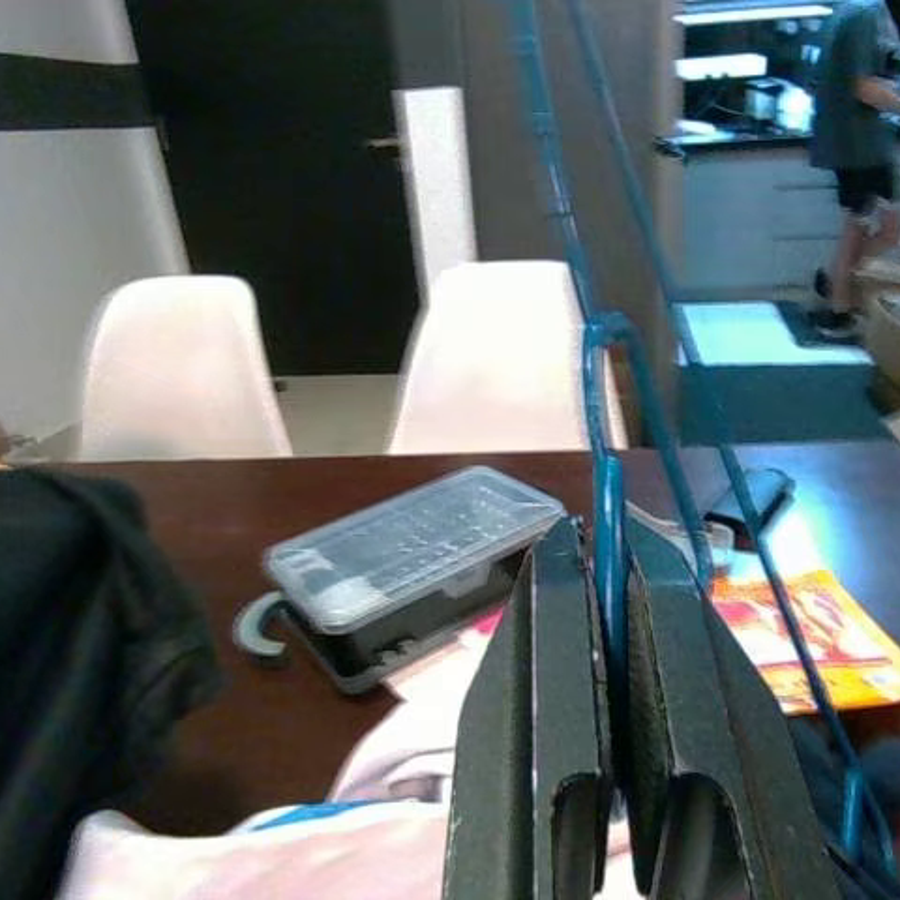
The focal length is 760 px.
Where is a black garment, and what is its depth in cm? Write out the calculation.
Pixel: (72, 645)
Endpoints: (74, 477), (74, 825)
Size in pixels = 825 - 477 = 348 px
Physical size ≈ 12.1 cm
Distance = focal length * physical size / size in pixels = 760 * 12.1 / 348 = 26.4 cm
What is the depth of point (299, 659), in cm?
44.8
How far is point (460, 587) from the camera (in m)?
0.437
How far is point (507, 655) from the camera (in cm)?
8.2
